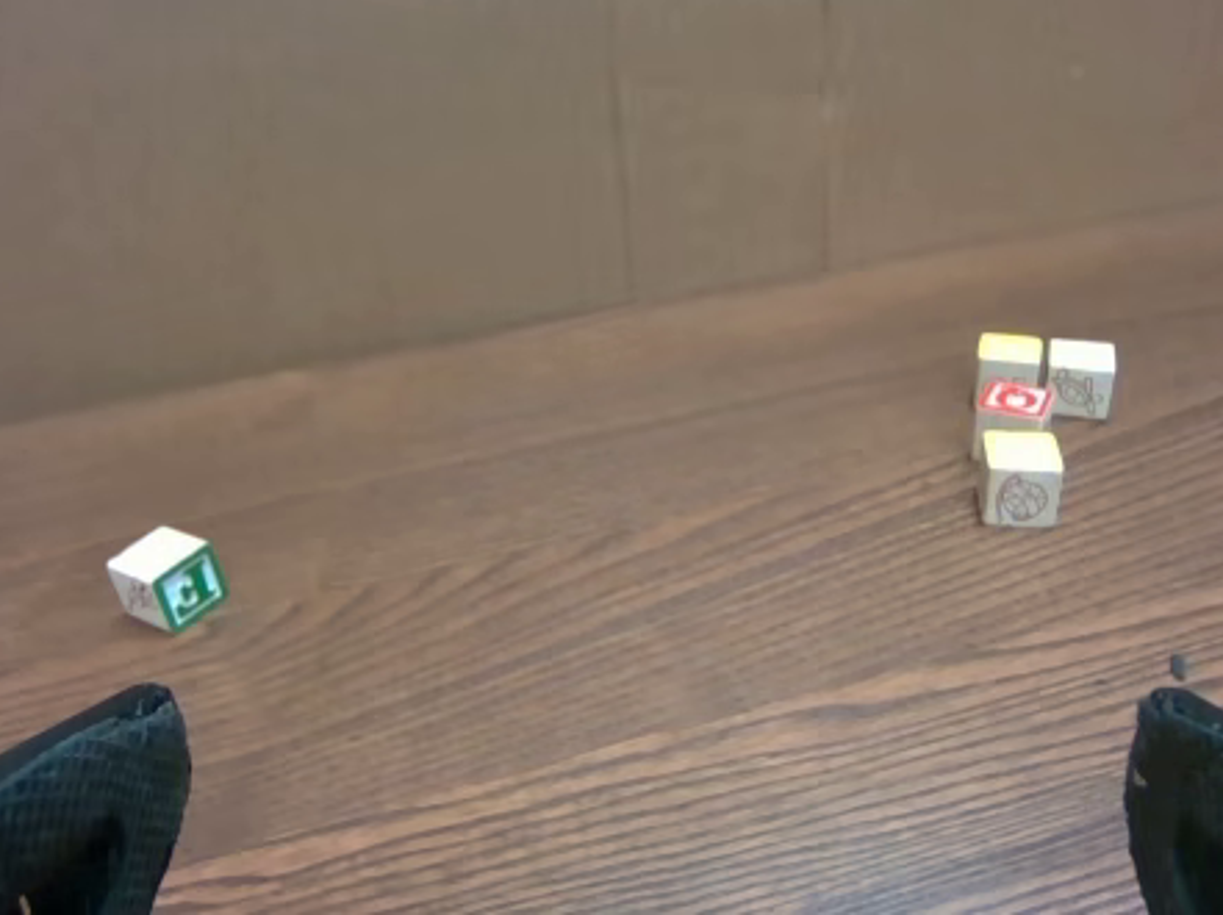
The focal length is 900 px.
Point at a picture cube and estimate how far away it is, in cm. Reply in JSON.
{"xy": [170, 580], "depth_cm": 36.1}
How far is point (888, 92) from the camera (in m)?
0.616
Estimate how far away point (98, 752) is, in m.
0.076
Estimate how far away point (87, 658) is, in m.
0.361
